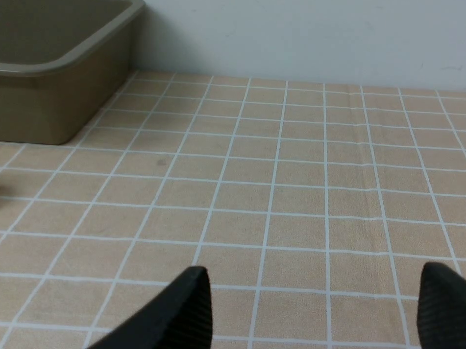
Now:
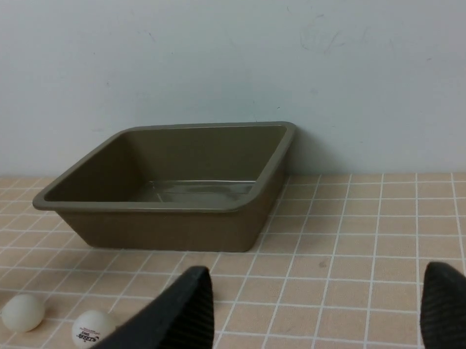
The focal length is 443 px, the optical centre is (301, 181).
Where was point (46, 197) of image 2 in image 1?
out of view
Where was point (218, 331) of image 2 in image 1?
[2, 231]
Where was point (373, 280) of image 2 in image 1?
[222, 180]
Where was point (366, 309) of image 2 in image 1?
[208, 209]
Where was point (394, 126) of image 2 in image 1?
[266, 19]
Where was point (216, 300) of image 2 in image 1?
[8, 196]
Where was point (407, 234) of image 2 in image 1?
[269, 137]
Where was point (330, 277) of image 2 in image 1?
[169, 176]
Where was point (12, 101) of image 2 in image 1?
out of view
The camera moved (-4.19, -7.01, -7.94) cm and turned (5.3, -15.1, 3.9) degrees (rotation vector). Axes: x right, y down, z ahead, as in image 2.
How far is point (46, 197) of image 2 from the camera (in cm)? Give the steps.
Match in image 1: out of view, so can't triangulate
Depth by eye ≈ 58.0 cm
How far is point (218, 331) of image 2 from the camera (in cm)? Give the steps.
Match in image 1: (2, 231)
Lens distortion: small
With the camera's turn undone = (2, 231) rotated by (-5.3, 15.1, -3.9) degrees = (151, 279)
Disparity in x = 151 - 218 = -67 px
Pixels from centre = 151 - 301 = -150 px
Depth = (focal length · move right - pixels from centre · move ahead) / disparity = (443 · (-4.19) - (-150) · (-7.94)) / (-67) = (-1856.17 - 1191) / (-67) = -3047.17 / (-67) = 45.5 cm
